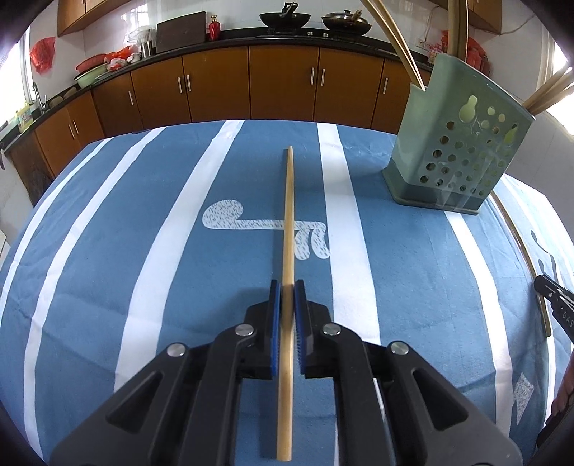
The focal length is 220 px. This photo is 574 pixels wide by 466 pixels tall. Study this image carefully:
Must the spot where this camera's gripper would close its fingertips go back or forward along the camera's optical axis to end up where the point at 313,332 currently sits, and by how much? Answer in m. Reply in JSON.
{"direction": "back", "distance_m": 0.055}

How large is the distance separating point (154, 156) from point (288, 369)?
0.260 metres

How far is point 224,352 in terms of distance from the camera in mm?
62

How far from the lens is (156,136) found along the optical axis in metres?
0.254

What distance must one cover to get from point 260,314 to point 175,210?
12.4cm

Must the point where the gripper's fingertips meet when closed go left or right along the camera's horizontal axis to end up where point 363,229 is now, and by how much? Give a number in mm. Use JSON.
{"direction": "right", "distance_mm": 59}

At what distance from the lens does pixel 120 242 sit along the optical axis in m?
0.142

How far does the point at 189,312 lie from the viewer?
0.375 ft

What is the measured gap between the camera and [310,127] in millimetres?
266

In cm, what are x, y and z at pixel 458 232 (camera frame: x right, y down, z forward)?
(16.4, -0.2, 16.3)

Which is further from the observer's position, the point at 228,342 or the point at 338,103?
the point at 338,103

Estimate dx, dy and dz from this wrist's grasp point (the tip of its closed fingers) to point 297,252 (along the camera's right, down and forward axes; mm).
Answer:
(7, -23, 14)

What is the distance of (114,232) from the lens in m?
0.147

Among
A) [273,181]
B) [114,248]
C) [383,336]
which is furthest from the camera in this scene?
[273,181]

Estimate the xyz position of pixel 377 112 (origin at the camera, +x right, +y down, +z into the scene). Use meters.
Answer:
(0.548, -0.731, 1.103)

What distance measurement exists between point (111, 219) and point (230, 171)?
125 mm

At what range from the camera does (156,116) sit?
1.053 meters

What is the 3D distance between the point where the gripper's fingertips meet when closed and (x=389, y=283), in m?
0.068

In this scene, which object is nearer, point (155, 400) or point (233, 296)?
point (155, 400)

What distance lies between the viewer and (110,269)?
125 mm

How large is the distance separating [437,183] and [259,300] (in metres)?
0.177

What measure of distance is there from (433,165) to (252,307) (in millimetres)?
174

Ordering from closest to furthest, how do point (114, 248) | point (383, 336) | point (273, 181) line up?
point (383, 336) < point (114, 248) < point (273, 181)

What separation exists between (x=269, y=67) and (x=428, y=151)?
3.716 ft

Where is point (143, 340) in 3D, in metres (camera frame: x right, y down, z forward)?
(-0.085, 0.063, 0.099)

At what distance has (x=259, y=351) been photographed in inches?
2.63
